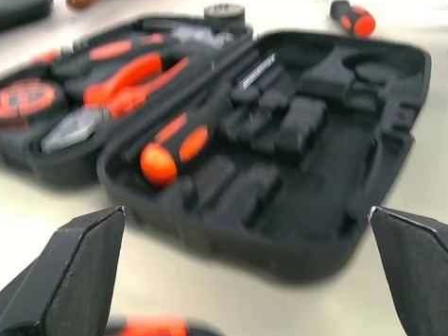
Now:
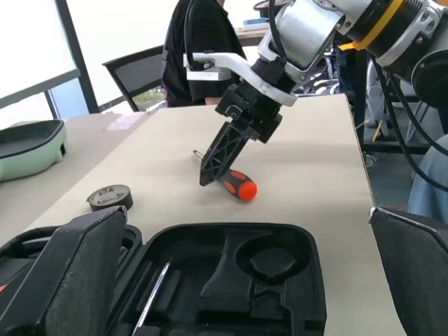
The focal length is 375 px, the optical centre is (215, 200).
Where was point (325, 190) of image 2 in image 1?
out of view
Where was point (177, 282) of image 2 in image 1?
[279, 71]
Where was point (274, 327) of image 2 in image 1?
[364, 115]
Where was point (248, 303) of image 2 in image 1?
[345, 91]
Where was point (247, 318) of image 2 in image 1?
[340, 103]
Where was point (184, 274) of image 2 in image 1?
[287, 68]
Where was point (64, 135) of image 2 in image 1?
out of view
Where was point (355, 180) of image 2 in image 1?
out of view
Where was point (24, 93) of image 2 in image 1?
out of view
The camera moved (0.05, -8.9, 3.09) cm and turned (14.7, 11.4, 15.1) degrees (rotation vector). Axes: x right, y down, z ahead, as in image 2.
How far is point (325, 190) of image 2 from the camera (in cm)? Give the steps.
Match in image 1: out of view, so can't triangulate
Depth by eye ≈ 39.4 cm
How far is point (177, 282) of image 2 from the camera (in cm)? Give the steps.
Match in image 1: (279, 71)
Lens distortion: small
Without the rotation = (279, 71) rotated by (-14.7, -11.4, -15.1) degrees = (181, 170)
Disparity in y = 170 − 282 = -112 px
Pixels from centre = 170 − 200 = -30 px
Depth = (focal length × move down − pixels from centre × move ahead) ÷ disparity = (375 × (-8.9) − (-30) × 3.09) ÷ (-112) = (-3337.5 − (-92.7)) ÷ (-112) = -3244.8 ÷ (-112) = 29.0 cm
